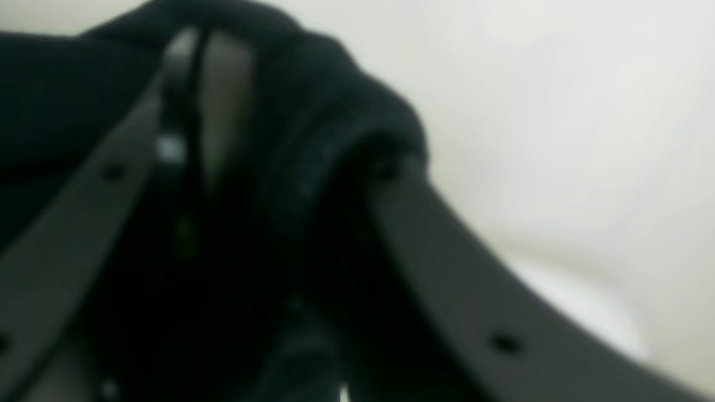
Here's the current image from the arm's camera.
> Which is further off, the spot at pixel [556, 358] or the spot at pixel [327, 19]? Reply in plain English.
It would be the spot at pixel [327, 19].
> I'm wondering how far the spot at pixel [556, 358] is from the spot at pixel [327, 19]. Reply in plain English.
They're about 52.0 cm apart.
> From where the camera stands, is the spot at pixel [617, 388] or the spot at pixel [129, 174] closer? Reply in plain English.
The spot at pixel [617, 388] is closer.
